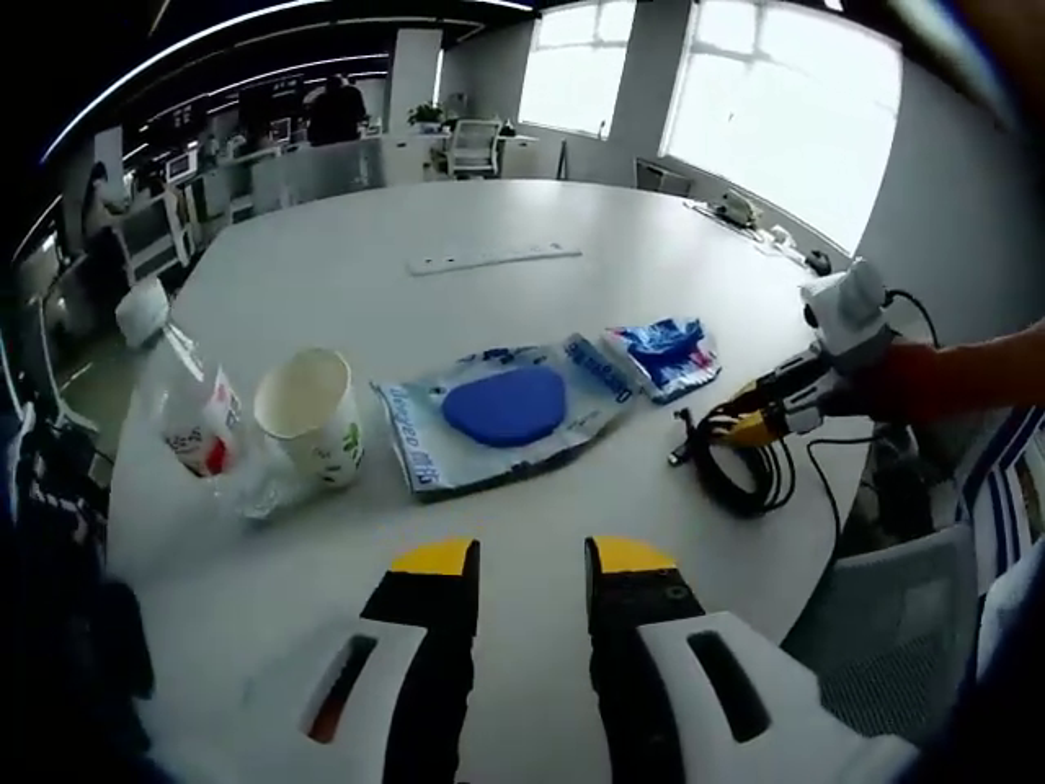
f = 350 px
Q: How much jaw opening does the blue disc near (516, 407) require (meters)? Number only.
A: 0.099
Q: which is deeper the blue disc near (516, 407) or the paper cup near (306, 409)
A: blue disc
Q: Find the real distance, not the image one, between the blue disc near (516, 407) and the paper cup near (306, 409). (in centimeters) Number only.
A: 16.6
